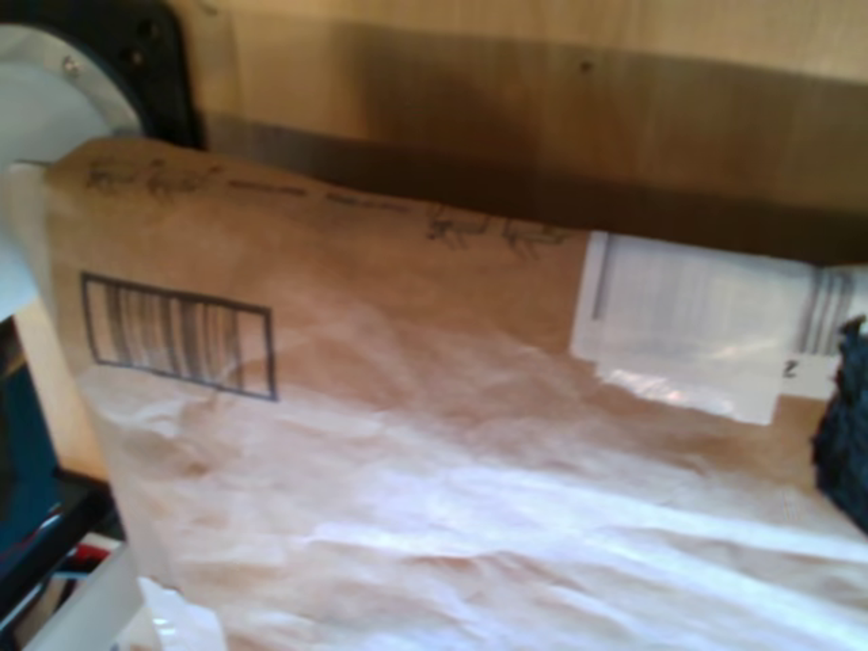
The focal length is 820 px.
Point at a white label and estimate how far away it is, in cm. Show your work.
Position in the image: (692, 327)
Edges: (708, 411), (728, 253)
Apparent size = √((728 − 708)² + (411 − 253)²) = 159 px
Physical size ≈ 4.5 cm
Distance = focal length × physical size ÷ apparent size = 820 × 4.5 ÷ 159 = 23.2 cm
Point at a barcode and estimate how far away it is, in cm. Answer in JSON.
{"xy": [178, 335], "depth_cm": 28.4}
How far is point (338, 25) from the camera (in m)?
0.318
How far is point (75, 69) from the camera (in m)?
0.355
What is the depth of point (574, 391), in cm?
24.3
